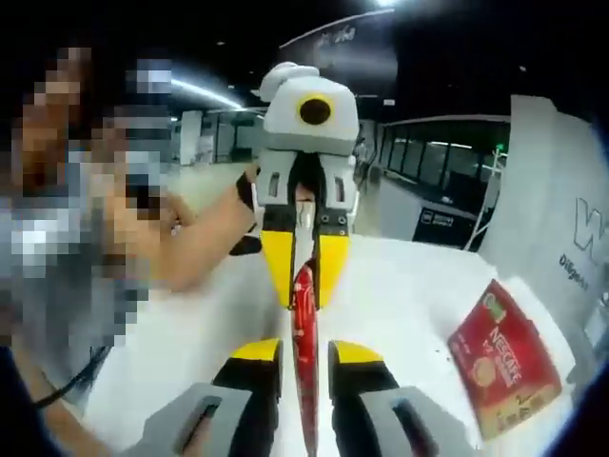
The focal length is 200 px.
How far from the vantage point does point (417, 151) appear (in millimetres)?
3875

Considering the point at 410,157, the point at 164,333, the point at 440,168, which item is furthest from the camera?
the point at 410,157

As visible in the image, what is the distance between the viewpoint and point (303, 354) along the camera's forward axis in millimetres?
99

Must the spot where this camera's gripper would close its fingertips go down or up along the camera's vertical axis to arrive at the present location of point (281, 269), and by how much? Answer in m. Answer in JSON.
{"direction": "up", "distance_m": 0.041}

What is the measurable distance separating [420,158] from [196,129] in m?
5.43

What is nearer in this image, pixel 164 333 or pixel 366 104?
pixel 164 333

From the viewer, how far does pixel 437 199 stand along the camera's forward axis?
184.1cm

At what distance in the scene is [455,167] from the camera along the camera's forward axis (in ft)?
9.20

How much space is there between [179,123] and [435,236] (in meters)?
5.71

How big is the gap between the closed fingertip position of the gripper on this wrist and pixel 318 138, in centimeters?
14.1

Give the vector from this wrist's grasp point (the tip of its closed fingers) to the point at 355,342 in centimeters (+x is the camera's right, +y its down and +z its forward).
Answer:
(7.2, 10.6, 17.5)

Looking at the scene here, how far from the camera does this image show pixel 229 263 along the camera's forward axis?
44.8cm

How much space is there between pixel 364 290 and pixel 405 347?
16.2 cm

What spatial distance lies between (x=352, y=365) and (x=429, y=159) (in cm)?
479.8

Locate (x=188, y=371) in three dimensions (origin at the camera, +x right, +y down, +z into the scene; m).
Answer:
(-0.166, 0.178, 0.208)

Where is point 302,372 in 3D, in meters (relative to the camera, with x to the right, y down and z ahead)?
(-0.002, 0.070, 0.095)

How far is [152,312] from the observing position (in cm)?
27.6

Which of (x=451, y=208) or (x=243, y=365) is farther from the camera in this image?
(x=451, y=208)

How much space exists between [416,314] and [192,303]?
450 mm

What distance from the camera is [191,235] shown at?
29.2 cm

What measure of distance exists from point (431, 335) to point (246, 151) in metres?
5.10

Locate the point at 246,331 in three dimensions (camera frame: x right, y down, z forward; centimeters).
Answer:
(-9.5, 13.8, 29.5)

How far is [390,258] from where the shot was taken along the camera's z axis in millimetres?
563

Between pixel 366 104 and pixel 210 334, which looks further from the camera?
pixel 366 104

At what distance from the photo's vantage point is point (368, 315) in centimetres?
35.9

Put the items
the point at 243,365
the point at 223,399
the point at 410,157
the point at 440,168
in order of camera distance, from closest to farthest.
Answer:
the point at 223,399, the point at 243,365, the point at 440,168, the point at 410,157

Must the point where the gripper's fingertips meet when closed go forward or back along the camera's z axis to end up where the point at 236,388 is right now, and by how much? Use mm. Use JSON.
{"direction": "back", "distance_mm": 72}
